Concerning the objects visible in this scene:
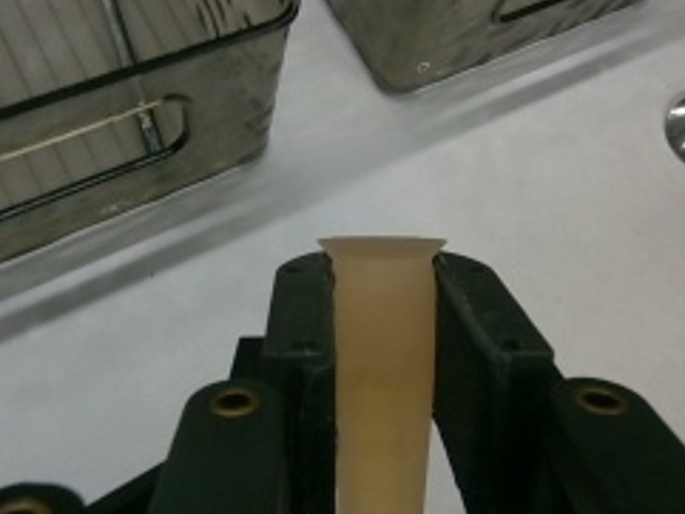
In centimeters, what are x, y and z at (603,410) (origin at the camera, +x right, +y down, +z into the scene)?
(2.7, 1.6, 6.4)

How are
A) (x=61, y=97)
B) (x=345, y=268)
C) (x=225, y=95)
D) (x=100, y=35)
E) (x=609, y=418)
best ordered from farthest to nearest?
(x=100, y=35) > (x=225, y=95) > (x=61, y=97) > (x=345, y=268) > (x=609, y=418)

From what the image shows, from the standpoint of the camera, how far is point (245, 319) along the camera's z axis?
0.689 feet

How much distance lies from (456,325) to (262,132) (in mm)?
149

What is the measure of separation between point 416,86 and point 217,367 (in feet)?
0.44

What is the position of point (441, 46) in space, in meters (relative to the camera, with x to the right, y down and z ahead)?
(0.036, -0.077, 0.227)

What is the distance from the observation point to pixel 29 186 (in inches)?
8.22

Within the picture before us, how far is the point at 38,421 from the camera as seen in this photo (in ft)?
0.62

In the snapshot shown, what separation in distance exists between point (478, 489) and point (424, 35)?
0.577ft

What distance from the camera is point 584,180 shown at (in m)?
0.25

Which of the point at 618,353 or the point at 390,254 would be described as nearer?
the point at 390,254

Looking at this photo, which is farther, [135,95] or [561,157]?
[561,157]

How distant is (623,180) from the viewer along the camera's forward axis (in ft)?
0.84

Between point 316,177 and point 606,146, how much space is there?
0.408 feet

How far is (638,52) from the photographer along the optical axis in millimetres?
281

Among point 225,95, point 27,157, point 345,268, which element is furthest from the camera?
point 27,157

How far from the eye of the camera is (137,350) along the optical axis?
200 millimetres

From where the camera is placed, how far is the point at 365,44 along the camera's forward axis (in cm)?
24.4

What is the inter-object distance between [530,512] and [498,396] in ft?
0.05

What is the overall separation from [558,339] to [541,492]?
17.0 centimetres

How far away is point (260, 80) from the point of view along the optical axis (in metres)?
0.18

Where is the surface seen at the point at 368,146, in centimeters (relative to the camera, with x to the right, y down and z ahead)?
(1.0, -4.3, 24.1)

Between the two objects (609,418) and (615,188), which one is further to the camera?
(615,188)
